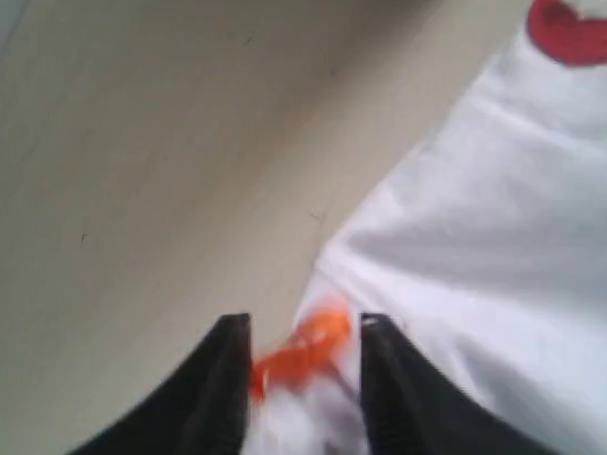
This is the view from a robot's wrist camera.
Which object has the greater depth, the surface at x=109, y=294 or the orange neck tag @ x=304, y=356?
The surface at x=109, y=294 is the more distant one.
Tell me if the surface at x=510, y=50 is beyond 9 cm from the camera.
yep
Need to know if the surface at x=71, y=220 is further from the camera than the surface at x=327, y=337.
yep
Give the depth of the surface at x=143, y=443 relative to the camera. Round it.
7 cm, roughly.
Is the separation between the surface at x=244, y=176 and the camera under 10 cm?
nope
